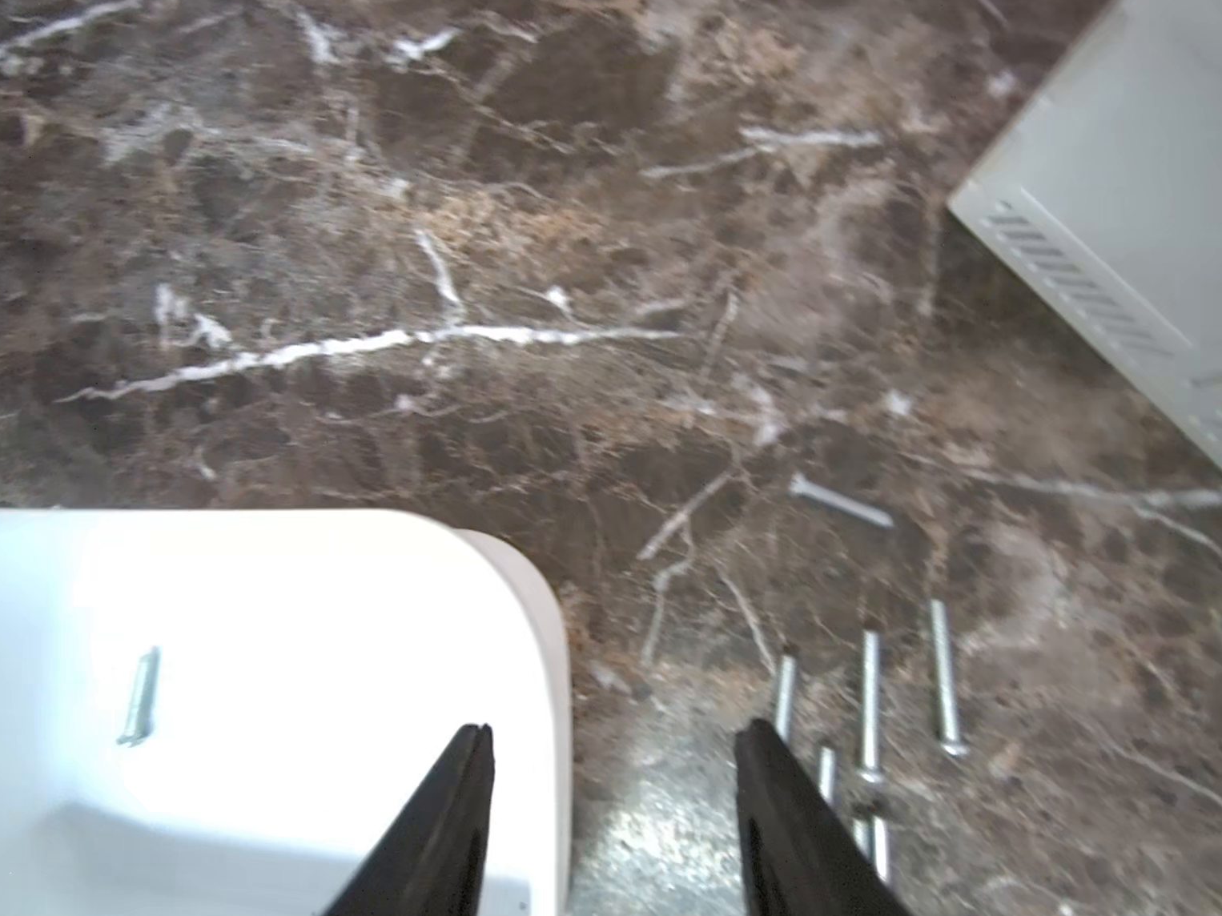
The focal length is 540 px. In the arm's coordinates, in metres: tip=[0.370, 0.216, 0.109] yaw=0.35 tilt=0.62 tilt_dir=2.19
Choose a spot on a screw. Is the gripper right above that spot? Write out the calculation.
Screw: at (955, 745)
Going straight down, the gripper lands at: (659, 640)
Gap right in the image ≈ 0.091 m
Gap up in the image ≈ -0.024 m
Image right, in the arm's axes = (cos(yaw), sin(yaw)) = (cos(0.35), sin(0.35)) = (0.939, 0.343)
Image up, in the arm's axes = (-sin(yaw), cos(yaw)) = (-0.343, 0.939)
Move = gap right × image right + gap up × image up = 0.091 × (0.939, 0.343) + (-0.024) × (-0.343, 0.939) = (0.094, 0.009) m
Target = tip + move = (0.370, 0.216) + (0.094, 0.009) = (0.464, 0.225) m
Distance to move = √(0.094² + 0.009²) = 0.094 m
Lined up (within 0.02 m)? 0.094 ≥ 0.02, so no
